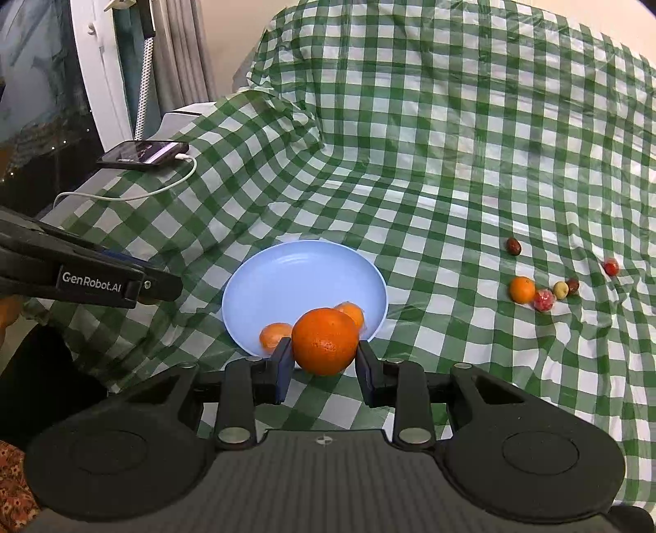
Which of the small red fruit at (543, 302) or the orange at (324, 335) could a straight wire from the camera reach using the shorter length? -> the orange
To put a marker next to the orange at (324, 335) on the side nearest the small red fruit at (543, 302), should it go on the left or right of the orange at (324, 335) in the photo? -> right
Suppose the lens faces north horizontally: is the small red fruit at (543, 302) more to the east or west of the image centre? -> east
